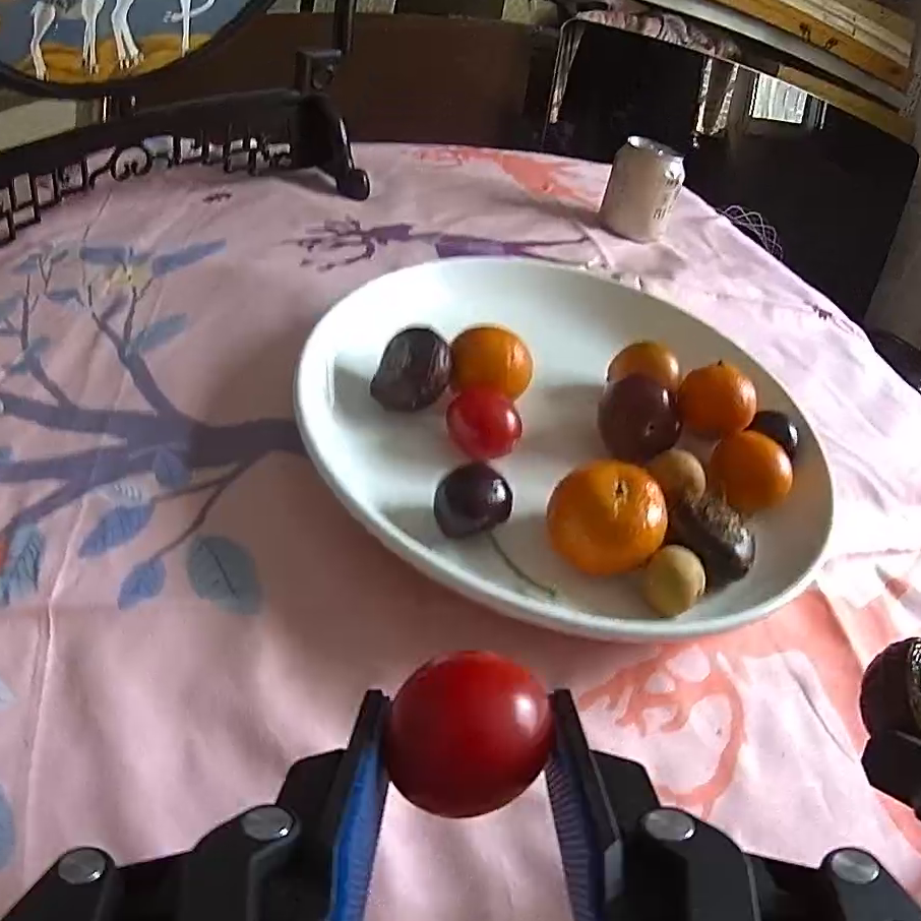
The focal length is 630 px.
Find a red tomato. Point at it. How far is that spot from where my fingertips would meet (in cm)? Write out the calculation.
Where the fingertips would meet: at (463, 710), depth ≈ 13.1 cm
Red tomato: at (473, 726), depth ≈ 9.8 cm
Forward = object depth - fingertip depth = 9.8 - 13.1 = -3.3 cm
Right of the fingertips ≈ 0.2 cm
Down from the fingertips ≈ -0.6 cm
Distance = √(forward² + right² + down²) = √((-3.3)² + 0.2² + (-0.6)²) = 3.4 cm
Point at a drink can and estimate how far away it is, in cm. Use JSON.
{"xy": [648, 175], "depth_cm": 45.6}
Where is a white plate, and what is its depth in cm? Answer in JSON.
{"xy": [382, 459], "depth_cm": 25.7}
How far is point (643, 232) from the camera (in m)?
0.495
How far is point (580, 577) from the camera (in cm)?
23.5
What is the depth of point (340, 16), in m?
0.393
